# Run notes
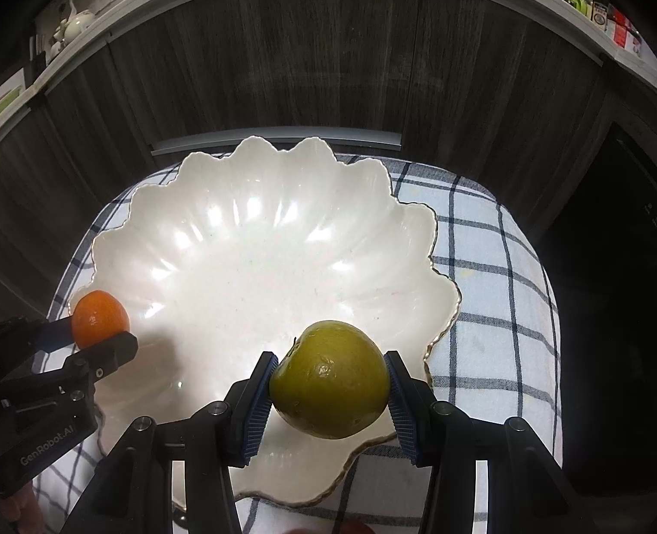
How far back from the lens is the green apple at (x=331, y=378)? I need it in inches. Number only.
3.2

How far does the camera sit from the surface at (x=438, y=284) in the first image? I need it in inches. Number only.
5.8

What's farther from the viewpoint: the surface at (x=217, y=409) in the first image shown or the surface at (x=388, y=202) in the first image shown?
surface at (x=388, y=202) in the first image shown

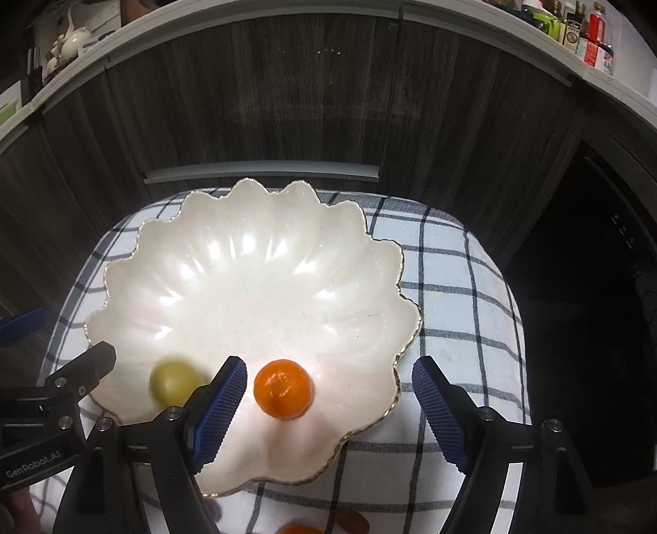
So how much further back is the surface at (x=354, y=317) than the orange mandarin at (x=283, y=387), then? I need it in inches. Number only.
2.4

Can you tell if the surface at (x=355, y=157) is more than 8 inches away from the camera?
Yes

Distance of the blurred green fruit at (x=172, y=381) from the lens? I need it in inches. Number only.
6.2

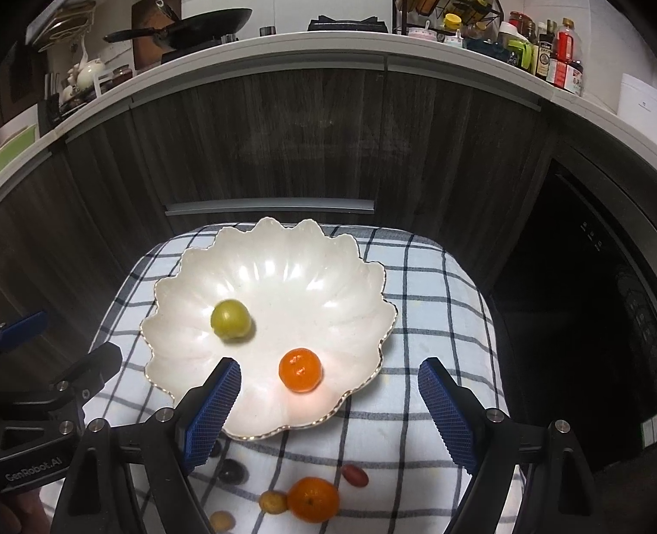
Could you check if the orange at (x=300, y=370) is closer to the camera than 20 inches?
Yes

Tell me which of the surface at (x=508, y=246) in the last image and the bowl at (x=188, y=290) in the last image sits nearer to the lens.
bowl at (x=188, y=290) in the last image

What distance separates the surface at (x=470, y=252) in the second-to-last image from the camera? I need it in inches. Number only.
11.8

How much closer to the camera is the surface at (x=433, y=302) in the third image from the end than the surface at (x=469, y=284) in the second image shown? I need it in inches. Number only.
4.9

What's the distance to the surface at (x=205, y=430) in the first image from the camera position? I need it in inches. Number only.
2.3

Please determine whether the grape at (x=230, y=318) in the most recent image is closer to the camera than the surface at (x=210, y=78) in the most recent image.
Yes

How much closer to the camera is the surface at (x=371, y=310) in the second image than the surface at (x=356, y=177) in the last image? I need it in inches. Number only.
13.8

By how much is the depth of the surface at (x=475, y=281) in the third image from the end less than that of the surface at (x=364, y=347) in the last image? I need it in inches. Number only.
2.1

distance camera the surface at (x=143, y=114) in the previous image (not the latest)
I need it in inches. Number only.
16.0

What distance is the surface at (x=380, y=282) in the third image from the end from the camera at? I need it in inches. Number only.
7.7

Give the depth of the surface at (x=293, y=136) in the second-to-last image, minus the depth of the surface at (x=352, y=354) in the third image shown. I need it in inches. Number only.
7.7

